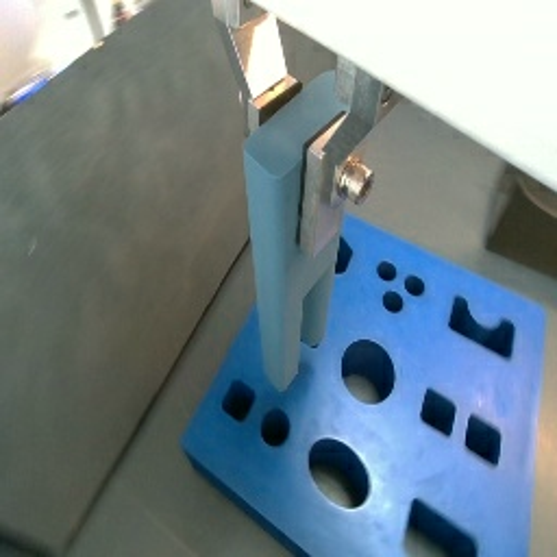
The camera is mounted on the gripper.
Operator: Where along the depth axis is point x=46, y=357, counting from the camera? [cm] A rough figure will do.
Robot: 27 cm
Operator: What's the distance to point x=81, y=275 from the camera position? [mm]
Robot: 289 mm
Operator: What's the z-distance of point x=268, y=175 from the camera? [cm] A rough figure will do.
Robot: 12 cm
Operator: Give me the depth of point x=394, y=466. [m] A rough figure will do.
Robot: 0.24 m
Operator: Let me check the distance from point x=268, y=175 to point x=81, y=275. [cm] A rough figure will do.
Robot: 24 cm
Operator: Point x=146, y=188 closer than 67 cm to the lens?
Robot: yep
